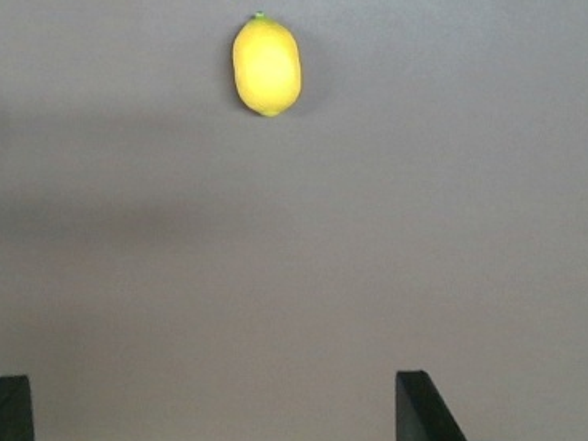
[request] Relative to the gripper, how far over to the left or right is the smooth yellow oval lemon at (x=264, y=53)? Roughly is fine.
[reply] right: 21 mm
[request] Is the smooth yellow oval lemon at (x=264, y=53) beyond where the jaws end up after a 900 mm advance along their pointing direction? True or false?
[reply] false
[request] Vertically, in the gripper's view, how far is the smooth yellow oval lemon at (x=264, y=53) from the jaws' center line? Roughly is fine.
[reply] up: 104 mm
